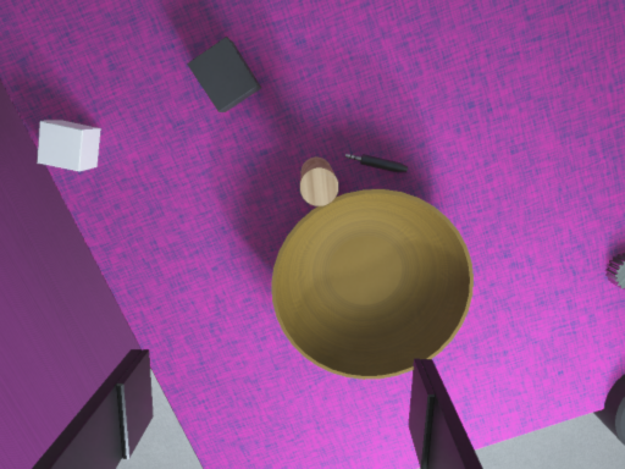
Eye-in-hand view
Q: Please estimate how far the cylinder at (317, 182) lies from the cube at (68, 144). Answer in m. Format: JSON
A: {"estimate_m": 0.188}
Q: How far is the plug at (379, 163) away from the point at (623, 3)? Answer in m. Format: JSON
A: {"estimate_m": 0.217}
Q: Report the depth value at the cylinder at (317, 182). Answer in m. Format: JSON
A: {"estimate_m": 0.302}
Q: Which one is closer to the lens, the bowl at (372, 283) or the block at (223, 75), in this image? Format: JSON
A: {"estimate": "block"}
Q: What's the distance from my viewpoint to the cube at (68, 144)? Answer in m. Format: JSON
A: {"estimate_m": 0.339}
Q: From where this photo was taken, how far away is the plug at (379, 163)? Answer in m. Format: JSON
A: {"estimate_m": 0.368}
